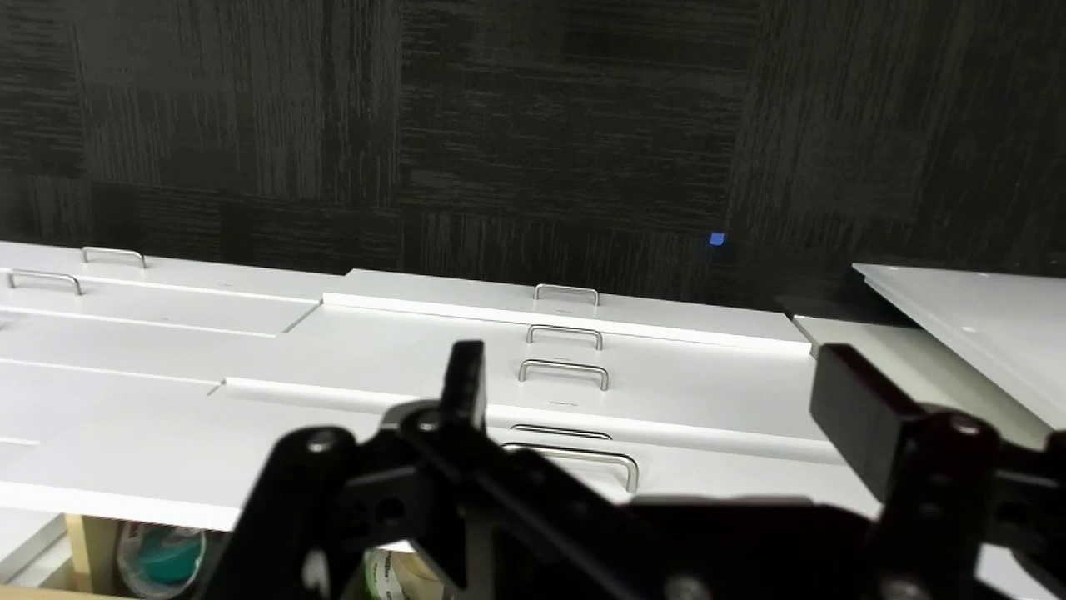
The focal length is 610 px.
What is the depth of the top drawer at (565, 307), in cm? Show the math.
Physical size ~ 77.6 cm
Endpoints: (333, 283), (799, 332)
Apparent size = sqrt((799 - 333)**2 + (332 - 283)**2) = 469 px
Distance from the camera = focal length * physical size / apparent size = 610 * 77.6 / 469 = 100.9 cm
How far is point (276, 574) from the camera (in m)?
0.079
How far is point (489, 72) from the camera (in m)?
1.092
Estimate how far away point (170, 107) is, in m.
1.147
